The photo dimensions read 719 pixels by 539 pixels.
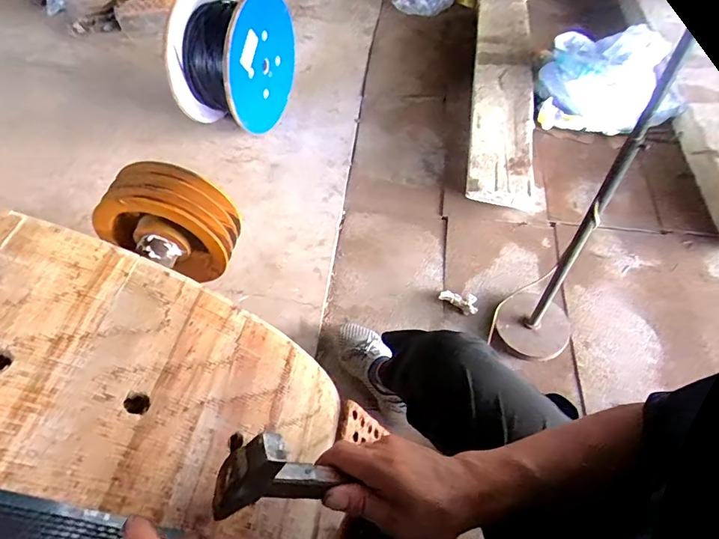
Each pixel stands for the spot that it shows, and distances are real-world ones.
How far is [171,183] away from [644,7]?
6.528 feet

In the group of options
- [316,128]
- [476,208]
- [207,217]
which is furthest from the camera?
[316,128]

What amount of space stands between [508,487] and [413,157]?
116.9 cm

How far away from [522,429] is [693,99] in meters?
1.427

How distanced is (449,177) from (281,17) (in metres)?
0.706

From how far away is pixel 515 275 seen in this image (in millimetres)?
1190

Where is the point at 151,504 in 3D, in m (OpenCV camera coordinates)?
(-0.144, 0.163, 0.318)

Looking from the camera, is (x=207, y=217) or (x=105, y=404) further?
(x=207, y=217)

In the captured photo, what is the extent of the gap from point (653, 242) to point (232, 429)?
1.275 meters

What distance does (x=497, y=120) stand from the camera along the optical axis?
1.410 metres

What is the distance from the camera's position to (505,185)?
1.279 m

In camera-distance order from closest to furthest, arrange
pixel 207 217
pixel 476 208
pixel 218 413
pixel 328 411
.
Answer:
pixel 218 413 → pixel 328 411 → pixel 207 217 → pixel 476 208

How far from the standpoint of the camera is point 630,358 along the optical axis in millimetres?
1057

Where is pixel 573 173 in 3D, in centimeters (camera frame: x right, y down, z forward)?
(64.3, -28.9, 137.6)

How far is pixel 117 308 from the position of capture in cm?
35.2

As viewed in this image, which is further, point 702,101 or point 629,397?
point 702,101

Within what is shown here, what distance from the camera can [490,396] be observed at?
553 mm

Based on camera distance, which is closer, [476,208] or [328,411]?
[328,411]

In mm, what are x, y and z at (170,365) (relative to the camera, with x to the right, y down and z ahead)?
(-149, 76, 360)

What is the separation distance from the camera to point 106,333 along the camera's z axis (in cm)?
34.2

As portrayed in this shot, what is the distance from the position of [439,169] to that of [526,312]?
1.790ft

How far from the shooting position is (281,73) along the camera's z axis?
152.0cm

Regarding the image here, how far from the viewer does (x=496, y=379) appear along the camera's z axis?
0.562m
